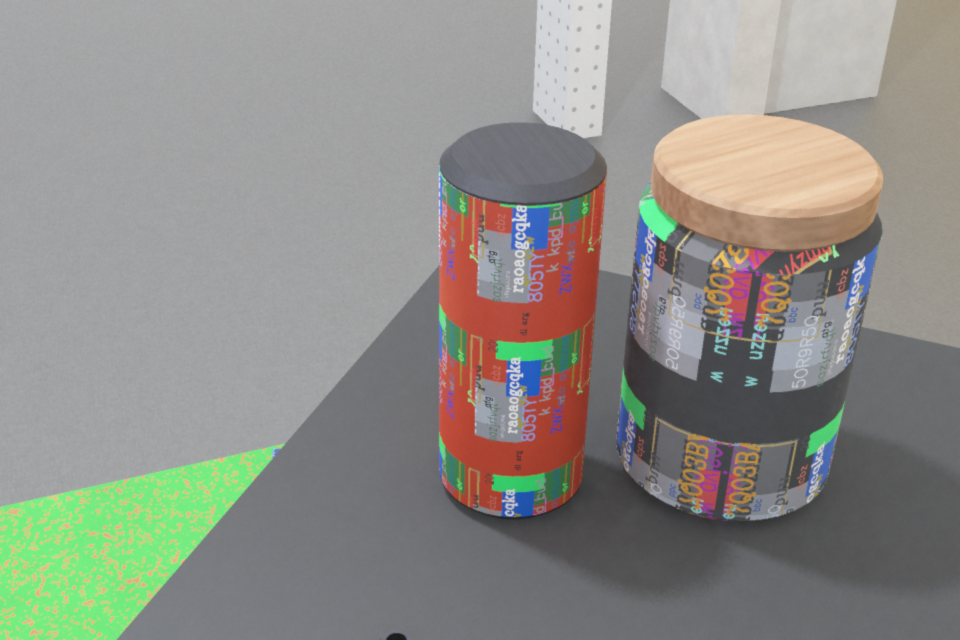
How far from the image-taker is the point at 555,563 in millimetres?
427

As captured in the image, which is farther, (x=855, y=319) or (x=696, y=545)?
(x=696, y=545)

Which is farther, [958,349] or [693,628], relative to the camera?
[958,349]

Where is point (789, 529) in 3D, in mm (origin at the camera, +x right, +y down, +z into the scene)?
(111, 75, 443)

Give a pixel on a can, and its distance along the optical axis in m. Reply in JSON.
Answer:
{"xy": [517, 314], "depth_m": 0.392}

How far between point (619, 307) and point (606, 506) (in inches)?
5.34

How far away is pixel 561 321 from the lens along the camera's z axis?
0.40 meters

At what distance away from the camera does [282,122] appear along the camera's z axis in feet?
9.85

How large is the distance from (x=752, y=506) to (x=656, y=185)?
0.12m

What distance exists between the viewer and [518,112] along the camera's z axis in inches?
121.08

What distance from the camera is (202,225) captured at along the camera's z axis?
256.9cm

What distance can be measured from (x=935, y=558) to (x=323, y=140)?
2594mm

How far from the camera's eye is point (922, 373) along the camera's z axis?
52.5 centimetres

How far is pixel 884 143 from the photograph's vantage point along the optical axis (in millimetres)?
2960

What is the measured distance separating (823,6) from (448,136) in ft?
3.13

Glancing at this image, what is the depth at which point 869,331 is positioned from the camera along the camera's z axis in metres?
0.55

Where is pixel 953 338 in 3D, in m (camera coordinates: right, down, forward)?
(0.864, 0.034, 2.263)

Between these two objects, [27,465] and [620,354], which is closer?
[620,354]
